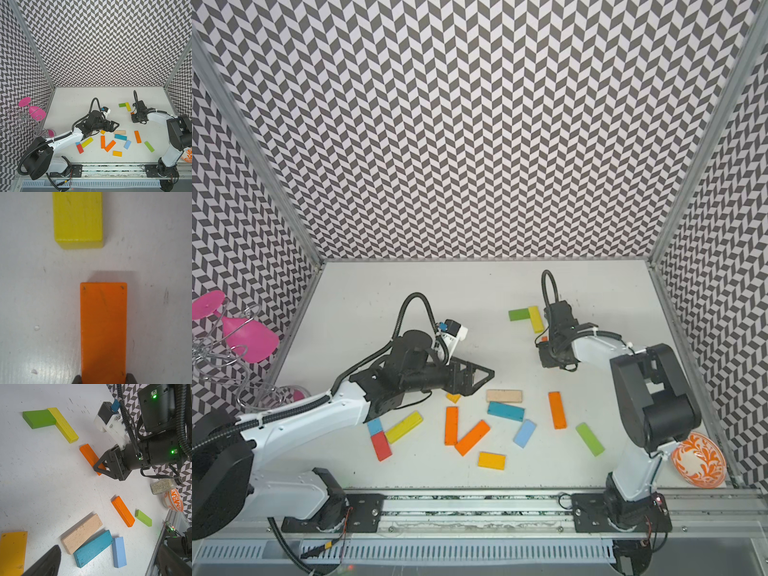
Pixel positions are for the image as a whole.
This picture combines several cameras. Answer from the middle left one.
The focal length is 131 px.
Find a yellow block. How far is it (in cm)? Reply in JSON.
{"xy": [78, 216], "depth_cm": 7.2}
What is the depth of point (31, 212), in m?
0.086
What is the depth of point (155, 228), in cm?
8.5
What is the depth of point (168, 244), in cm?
8.6
